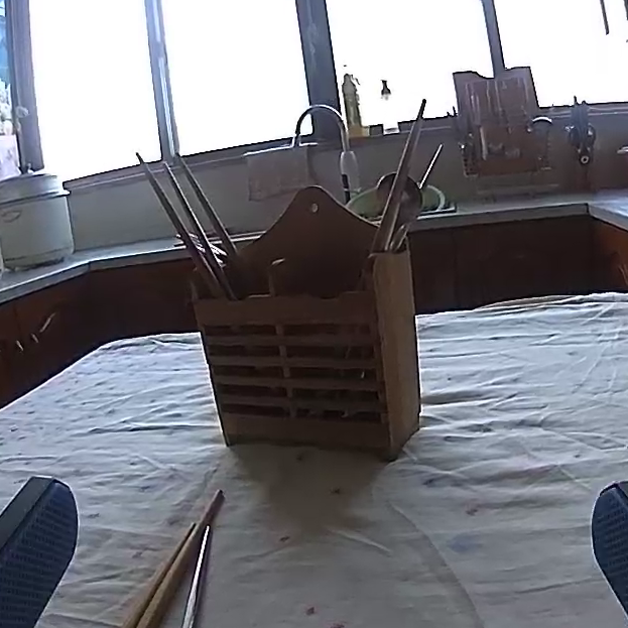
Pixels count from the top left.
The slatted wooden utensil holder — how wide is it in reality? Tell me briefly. 158 millimeters wide.
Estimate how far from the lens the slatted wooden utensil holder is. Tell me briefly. I'd say 422 millimeters.
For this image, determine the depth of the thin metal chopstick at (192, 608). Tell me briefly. About 271 millimeters from the camera.
